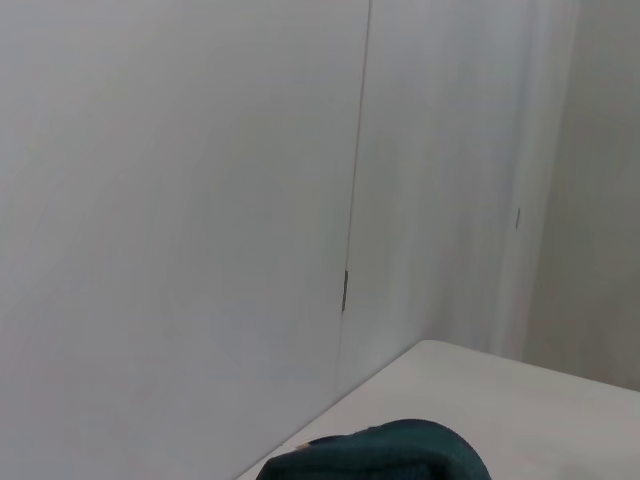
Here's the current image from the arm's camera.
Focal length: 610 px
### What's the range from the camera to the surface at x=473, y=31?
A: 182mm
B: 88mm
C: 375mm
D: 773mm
D

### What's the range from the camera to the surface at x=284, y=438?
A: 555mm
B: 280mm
A

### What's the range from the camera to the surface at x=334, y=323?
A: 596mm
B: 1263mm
A

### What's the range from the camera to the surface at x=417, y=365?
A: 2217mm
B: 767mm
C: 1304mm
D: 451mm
B

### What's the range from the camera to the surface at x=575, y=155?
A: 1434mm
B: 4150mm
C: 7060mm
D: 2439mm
A

